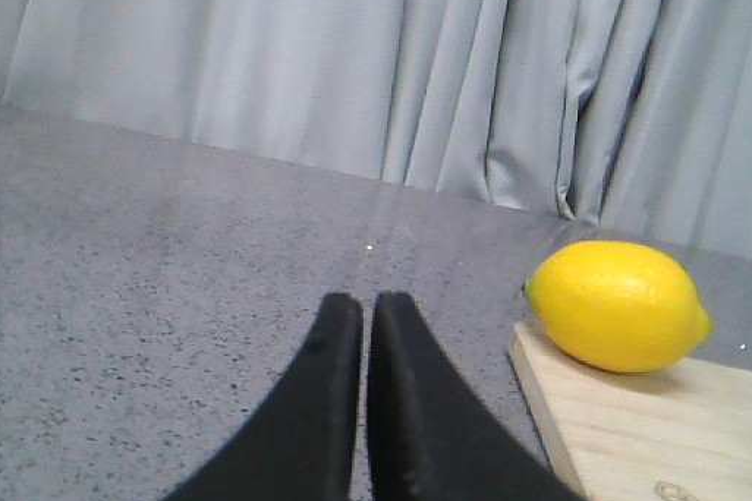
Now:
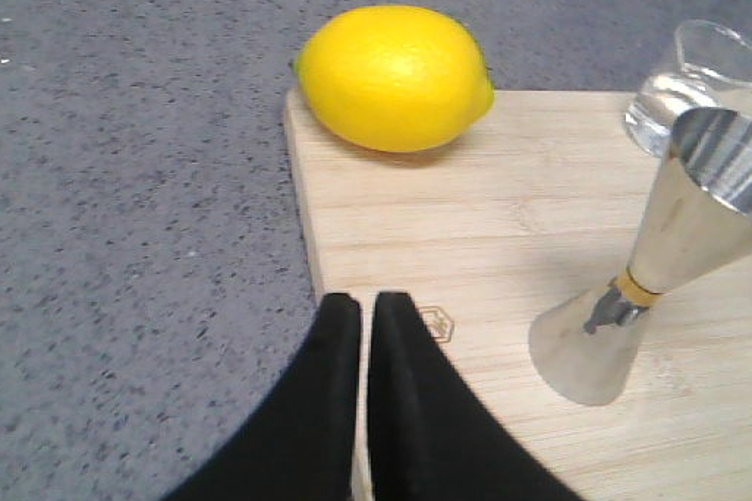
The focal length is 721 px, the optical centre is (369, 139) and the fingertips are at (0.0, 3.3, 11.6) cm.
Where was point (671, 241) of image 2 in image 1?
out of view
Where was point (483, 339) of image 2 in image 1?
out of view
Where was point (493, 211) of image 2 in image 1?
[721, 438]
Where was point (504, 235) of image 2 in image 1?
[737, 456]
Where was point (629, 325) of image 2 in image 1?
out of view
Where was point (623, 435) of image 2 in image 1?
out of view
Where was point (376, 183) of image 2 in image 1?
[604, 393]
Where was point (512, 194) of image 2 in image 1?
[738, 431]
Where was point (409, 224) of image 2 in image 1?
[640, 426]
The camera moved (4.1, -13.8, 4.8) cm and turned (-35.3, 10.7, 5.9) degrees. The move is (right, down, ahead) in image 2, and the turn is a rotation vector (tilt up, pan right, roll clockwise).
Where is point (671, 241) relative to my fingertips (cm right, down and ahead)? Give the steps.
Match in image 1: out of view, so can't triangulate
Depth by eye: about 21.8 cm
Right of the camera = (x - centre x) * depth / focal length = (671 - 369) * 21.8 / 721 = 9.1 cm
Down from the camera = (y - centre y) * depth / focal length = (241 - 139) * 21.8 / 721 = 3.1 cm
Offset = (right, down, depth) - fingertips = (9.1, 3.1, 21.8) - (0.0, 3.3, 11.6) = (9.1, -0.2, 10.2) cm
If I closed now, would that point be between the fingertips? no
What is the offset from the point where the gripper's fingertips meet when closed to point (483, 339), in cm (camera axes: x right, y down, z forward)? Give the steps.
Match in image 1: out of view, so can't triangulate
Depth by eye: about 28.1 cm
Right of the camera = (x - centre x) * depth / focal length = (483 - 369) * 28.1 / 721 = 4.4 cm
Down from the camera = (y - centre y) * depth / focal length = (339 - 139) * 28.1 / 721 = 7.8 cm
Offset = (right, down, depth) - fingertips = (4.4, 7.8, 28.1) - (0.0, 3.3, 11.6) = (4.4, 4.5, 16.5) cm
If I closed now, would that point be between the fingertips? no
